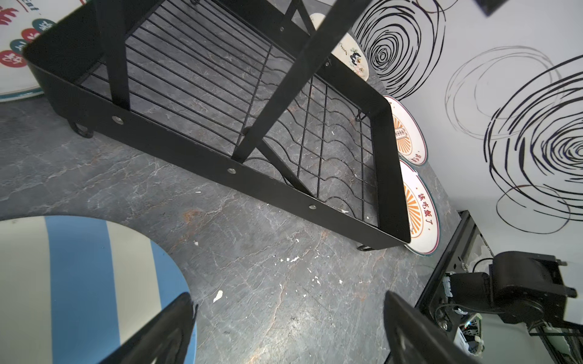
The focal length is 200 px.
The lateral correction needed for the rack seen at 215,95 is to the left.
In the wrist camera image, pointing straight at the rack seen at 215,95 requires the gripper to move up.
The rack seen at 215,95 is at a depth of 26.8 cm.
